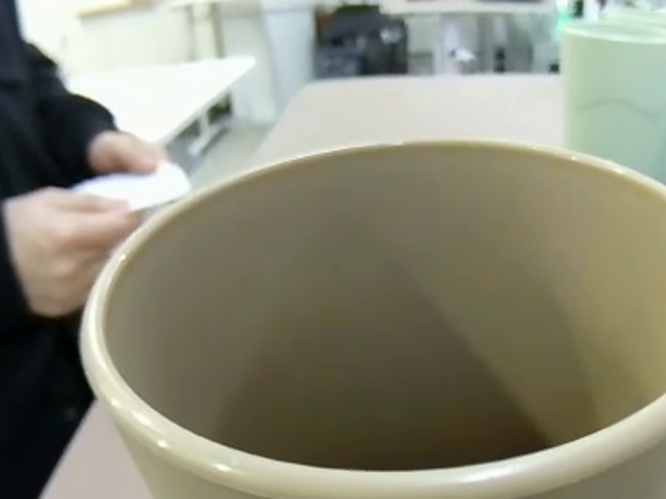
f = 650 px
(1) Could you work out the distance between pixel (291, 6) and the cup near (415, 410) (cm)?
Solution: 407.3 centimetres
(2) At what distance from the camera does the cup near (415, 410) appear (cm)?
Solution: 13.1 centimetres
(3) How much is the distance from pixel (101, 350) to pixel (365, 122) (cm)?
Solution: 74.1 centimetres
